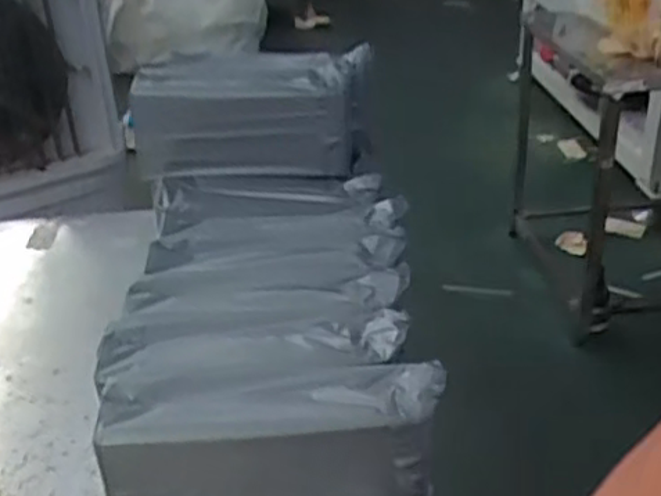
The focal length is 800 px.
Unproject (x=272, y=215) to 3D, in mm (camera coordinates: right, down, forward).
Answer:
(-80, -45, 1102)

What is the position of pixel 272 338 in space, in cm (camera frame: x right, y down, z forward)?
(-6.0, 9.4, 82.6)

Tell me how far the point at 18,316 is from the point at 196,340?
1.396 feet

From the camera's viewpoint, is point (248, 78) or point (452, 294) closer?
point (248, 78)

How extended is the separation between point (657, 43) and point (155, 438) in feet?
6.787

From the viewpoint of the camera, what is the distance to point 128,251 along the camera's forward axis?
122.4 centimetres

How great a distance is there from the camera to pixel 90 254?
125.9cm

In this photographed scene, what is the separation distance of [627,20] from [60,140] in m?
1.815

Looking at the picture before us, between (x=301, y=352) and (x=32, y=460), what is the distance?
33.7cm

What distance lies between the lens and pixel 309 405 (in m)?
0.738

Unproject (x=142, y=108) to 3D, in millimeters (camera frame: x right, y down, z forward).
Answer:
(-276, -204, 1180)

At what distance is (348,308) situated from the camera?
0.879 m

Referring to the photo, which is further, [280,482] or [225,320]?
[225,320]

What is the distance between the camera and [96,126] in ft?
7.935

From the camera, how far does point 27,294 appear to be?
3.888 feet

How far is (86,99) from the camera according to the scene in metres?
2.392

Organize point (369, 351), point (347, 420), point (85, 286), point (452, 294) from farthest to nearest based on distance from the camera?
point (452, 294) → point (85, 286) → point (369, 351) → point (347, 420)

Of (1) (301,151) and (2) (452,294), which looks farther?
(2) (452,294)

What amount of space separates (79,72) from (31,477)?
5.675 ft

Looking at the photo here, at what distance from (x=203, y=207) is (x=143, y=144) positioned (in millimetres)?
163

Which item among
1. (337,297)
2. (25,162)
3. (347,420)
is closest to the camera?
(347,420)

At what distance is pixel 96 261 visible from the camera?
123.3 centimetres

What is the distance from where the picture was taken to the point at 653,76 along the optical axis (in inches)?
84.96
